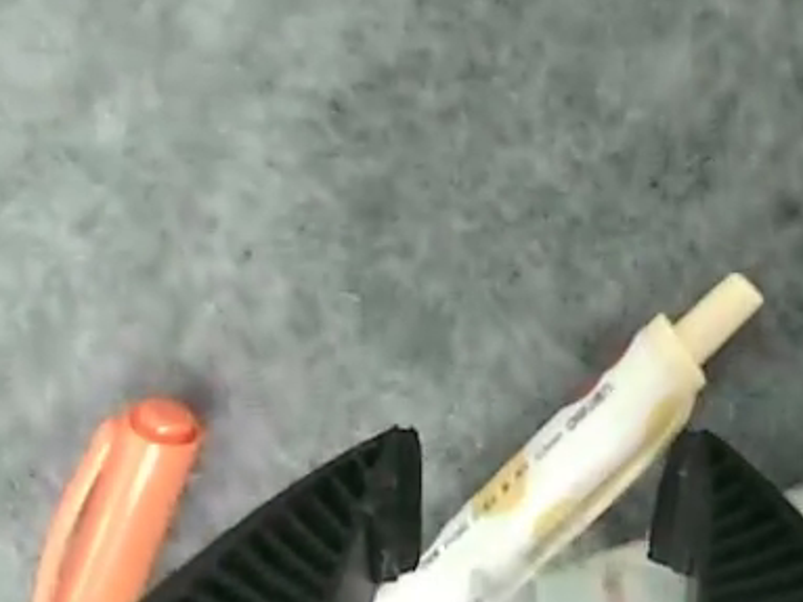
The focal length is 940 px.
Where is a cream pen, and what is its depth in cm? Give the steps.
Location: (562, 464)
Endpoints: (512, 459), (581, 529)
Span in the image = √((581 - 512)² + (529 - 459)²) = 98 px
True span ≈ 1.3 cm
Depth = focal length × true span / span in the image = 940 × 1.3 / 98 = 12.5 cm
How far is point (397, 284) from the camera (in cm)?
13.3
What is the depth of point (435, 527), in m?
0.14
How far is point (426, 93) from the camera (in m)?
0.13
